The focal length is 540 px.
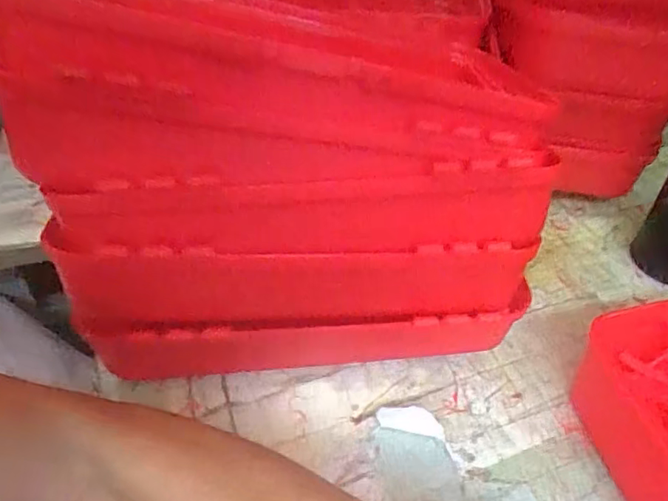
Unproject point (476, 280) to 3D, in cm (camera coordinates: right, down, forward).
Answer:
(10.6, 2.2, 39.0)

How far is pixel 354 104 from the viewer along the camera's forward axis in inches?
12.98

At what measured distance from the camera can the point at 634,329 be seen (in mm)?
430

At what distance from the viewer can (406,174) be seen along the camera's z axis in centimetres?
35.3

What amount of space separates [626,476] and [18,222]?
2.017 ft

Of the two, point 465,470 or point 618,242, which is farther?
point 618,242

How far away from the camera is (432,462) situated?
0.41 metres

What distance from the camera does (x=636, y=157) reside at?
557 mm

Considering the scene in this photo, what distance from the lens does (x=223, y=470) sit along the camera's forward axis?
269 millimetres

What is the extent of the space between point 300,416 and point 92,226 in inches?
8.25

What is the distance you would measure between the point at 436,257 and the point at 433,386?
0.14 metres

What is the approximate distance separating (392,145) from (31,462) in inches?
9.87

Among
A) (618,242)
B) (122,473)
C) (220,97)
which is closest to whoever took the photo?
(122,473)

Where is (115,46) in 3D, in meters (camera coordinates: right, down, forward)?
(-0.119, -0.113, 0.311)

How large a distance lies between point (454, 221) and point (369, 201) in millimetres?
60

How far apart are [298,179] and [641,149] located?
1.360 feet

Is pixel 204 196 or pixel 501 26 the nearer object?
pixel 204 196

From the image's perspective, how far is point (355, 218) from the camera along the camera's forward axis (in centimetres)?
36.3

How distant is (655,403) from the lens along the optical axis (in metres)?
0.42

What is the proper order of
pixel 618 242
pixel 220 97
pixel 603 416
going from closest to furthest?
pixel 220 97
pixel 603 416
pixel 618 242

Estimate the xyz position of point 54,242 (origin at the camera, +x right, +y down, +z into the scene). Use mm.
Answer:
(-172, -6, 355)

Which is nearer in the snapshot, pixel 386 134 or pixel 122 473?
pixel 122 473

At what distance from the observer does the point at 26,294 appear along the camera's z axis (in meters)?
0.65
